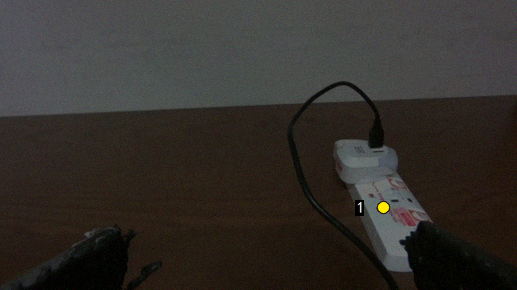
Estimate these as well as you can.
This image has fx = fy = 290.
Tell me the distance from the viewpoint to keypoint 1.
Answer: About 30.3 cm from the camera.
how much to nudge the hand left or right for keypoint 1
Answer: Should be 12.9 cm to the right.
